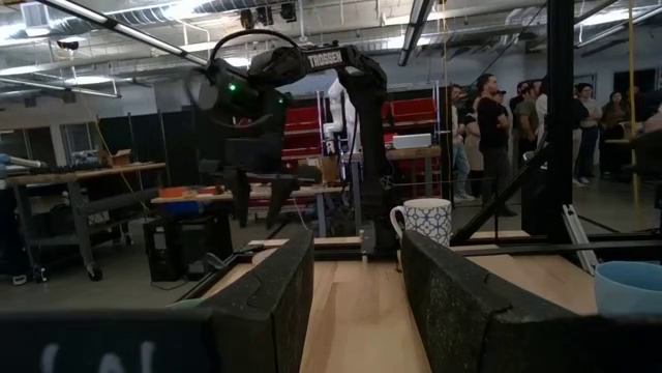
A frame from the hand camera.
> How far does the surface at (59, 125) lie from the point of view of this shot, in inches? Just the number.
180.9
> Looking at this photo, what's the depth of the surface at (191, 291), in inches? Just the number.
25.2
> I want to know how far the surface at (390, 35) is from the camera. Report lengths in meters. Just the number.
4.752
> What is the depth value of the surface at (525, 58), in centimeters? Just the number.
482.2
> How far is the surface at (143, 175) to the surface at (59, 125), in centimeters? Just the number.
205.3
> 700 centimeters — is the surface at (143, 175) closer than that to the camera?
yep
